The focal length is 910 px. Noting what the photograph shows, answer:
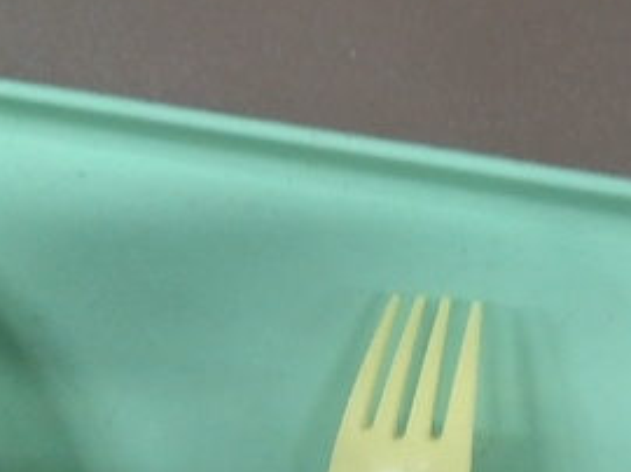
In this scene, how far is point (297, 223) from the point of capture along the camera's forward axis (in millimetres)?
171

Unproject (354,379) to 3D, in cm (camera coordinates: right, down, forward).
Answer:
(0.7, 2.6, 16.6)

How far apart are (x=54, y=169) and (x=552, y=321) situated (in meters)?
0.101

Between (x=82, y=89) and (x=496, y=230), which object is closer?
(x=496, y=230)

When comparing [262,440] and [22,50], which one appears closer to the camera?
[262,440]

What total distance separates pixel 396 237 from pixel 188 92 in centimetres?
5.0

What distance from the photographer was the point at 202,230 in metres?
0.177

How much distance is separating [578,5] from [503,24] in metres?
0.014

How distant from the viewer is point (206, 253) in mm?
176

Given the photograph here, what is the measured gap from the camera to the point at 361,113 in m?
0.171

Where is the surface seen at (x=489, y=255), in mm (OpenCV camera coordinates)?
(32, 4, 161)

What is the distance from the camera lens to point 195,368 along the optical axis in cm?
17.5

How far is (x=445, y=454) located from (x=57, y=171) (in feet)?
0.307

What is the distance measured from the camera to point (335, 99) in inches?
6.78

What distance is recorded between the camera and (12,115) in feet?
0.617

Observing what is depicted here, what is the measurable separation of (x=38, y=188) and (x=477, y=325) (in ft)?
0.296

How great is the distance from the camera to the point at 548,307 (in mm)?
157

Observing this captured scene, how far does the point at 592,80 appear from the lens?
15.9 centimetres

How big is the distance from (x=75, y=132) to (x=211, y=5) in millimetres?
36

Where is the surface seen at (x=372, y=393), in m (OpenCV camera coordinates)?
(0.010, 0.028, 0.160)

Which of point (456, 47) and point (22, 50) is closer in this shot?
point (456, 47)
